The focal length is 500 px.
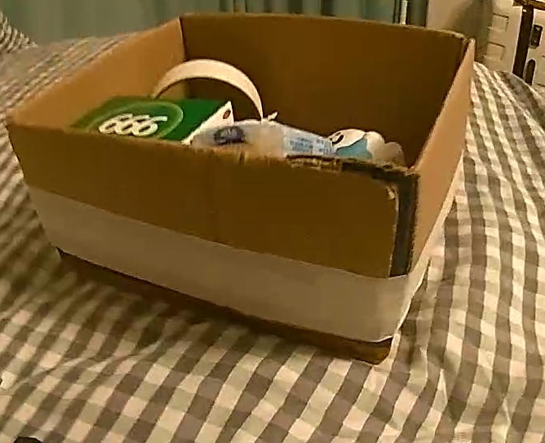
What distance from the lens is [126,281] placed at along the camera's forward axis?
0.29 m

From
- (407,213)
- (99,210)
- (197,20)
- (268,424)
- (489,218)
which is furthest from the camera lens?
(197,20)

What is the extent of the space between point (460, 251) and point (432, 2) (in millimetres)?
1989

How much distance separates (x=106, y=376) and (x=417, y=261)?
15.7 centimetres

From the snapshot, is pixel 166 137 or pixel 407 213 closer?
pixel 407 213

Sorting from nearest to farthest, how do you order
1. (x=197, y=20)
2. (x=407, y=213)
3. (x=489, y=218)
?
(x=407, y=213) < (x=489, y=218) < (x=197, y=20)

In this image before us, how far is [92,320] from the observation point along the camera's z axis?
0.27 metres

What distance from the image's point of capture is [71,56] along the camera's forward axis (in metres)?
0.65

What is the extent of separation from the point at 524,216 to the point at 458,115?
12.8 centimetres

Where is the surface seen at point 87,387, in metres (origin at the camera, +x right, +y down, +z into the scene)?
(-0.090, 0.079, 0.224)

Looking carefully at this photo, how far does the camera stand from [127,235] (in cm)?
24.8

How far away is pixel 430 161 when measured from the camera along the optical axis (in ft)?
0.61

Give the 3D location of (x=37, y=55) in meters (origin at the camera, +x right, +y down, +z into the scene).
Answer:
(-0.347, -0.264, 0.678)

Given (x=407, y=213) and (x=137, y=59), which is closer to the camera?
(x=407, y=213)

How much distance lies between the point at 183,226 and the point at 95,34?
4.506ft

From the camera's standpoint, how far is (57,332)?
26.5cm

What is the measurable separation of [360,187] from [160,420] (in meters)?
0.13

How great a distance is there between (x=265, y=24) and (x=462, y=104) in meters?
0.16

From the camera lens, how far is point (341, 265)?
0.20 metres

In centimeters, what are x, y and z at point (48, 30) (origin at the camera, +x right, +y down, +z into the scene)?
(-57.9, -53.2, 118.6)

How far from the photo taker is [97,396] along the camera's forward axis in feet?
0.71

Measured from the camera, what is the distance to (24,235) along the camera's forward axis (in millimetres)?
333

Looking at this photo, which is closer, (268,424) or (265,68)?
(268,424)
